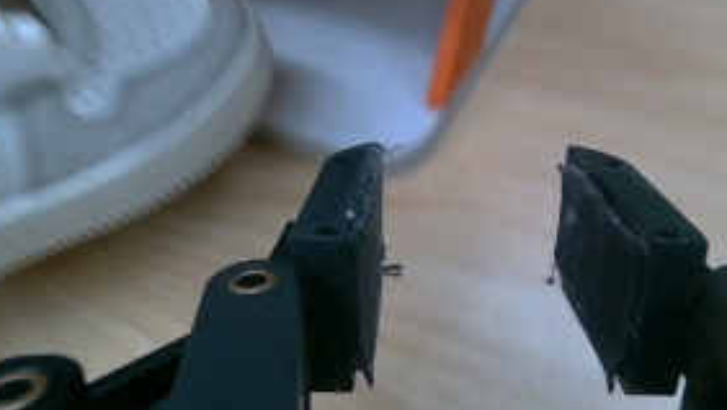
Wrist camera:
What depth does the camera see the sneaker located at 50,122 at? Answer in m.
From the lens, the sneaker located at 50,122 is about 0.145 m away.
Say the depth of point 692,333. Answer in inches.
The estimated depth of point 692,333 from the camera is 2.8 in.
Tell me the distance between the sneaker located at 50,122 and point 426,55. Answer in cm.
The distance of the sneaker located at 50,122 from point 426,55 is about 13.5 cm.
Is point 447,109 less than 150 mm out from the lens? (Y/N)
N
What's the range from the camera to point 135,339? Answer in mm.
Relative to the camera, point 135,339 sits at a depth of 186 mm.
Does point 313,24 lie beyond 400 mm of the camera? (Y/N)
N
